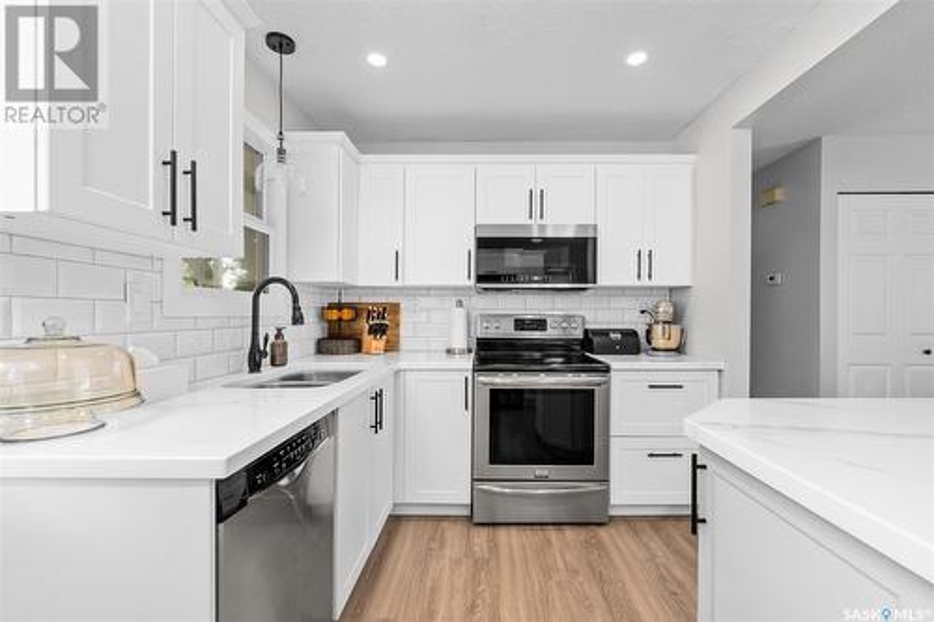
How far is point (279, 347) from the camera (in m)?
2.326
